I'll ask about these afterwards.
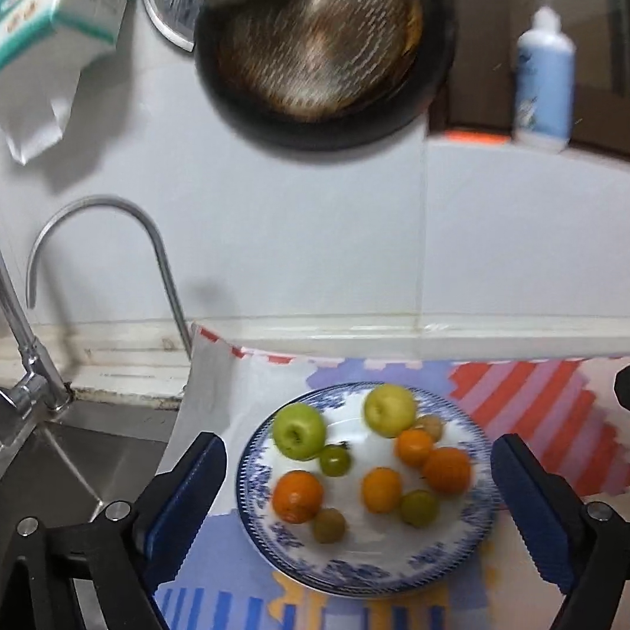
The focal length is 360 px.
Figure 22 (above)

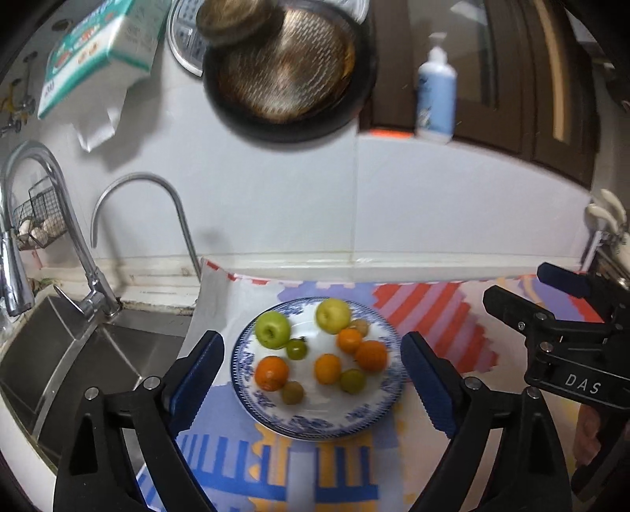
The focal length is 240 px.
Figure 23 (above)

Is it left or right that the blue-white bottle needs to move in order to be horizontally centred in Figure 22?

left

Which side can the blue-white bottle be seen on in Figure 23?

right

